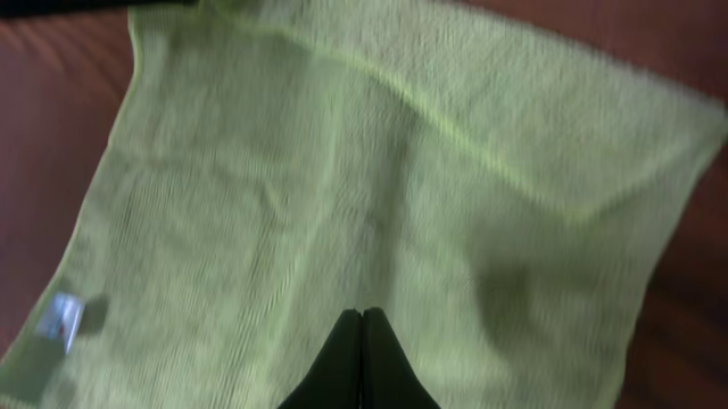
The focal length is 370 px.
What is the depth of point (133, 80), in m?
0.239
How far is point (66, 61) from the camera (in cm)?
26.7
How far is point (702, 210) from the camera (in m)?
0.126
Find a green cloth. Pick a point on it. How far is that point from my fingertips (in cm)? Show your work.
Where the fingertips would meet: pixel (359, 338), depth ≈ 9.5 cm
Green cloth: pixel (390, 153), depth ≈ 15.8 cm
Ahead = object depth - fingertip depth = 15.8 - 9.5 = 6.3 cm
Right of the fingertips ≈ 1.3 cm
Down from the fingertips ≈ -5.6 cm
Distance = sqrt(ahead^2 + right^2 + down^2) = sqrt(6.3^2 + 1.3^2 + (-5.6)^2) = 8.5 cm
